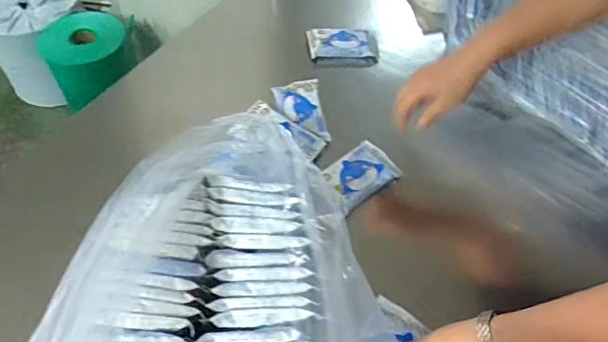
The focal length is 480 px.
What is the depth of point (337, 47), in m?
0.961
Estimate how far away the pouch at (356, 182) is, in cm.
76.8
